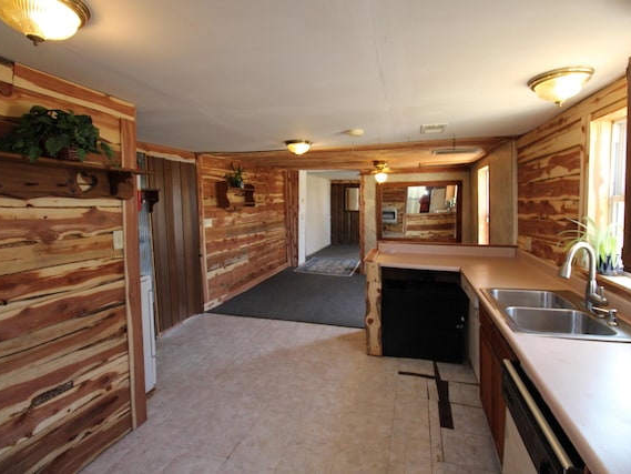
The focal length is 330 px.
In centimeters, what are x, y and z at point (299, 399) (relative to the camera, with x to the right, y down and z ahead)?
(-11, 121, 246)

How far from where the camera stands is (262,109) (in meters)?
2.36

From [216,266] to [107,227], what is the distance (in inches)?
107

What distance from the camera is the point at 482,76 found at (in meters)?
1.75

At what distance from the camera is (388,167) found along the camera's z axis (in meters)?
5.86

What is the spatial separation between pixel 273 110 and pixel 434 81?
113 centimetres

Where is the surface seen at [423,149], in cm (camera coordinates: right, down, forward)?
(131, -106, 394)

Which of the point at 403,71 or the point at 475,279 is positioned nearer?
the point at 403,71

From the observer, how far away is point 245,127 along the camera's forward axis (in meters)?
2.89

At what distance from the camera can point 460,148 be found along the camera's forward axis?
377cm

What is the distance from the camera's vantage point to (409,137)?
3.30 meters

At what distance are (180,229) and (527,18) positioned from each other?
3768 mm

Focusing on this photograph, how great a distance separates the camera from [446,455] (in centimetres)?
188

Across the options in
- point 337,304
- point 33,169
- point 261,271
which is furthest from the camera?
point 261,271

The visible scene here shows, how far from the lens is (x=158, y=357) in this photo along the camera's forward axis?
3170 mm

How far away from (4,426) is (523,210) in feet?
12.7

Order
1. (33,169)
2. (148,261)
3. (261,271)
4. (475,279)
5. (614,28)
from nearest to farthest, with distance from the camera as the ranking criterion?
(614,28), (33,169), (475,279), (148,261), (261,271)

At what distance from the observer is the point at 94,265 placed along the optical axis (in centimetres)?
193

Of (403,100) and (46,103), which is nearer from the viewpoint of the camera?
(46,103)

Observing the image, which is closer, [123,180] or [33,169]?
[33,169]

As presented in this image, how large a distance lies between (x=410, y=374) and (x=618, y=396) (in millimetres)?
1870

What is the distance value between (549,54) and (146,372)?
3.19 m

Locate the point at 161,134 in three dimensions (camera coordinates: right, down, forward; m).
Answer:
(-1.47, -0.98, 3.17)
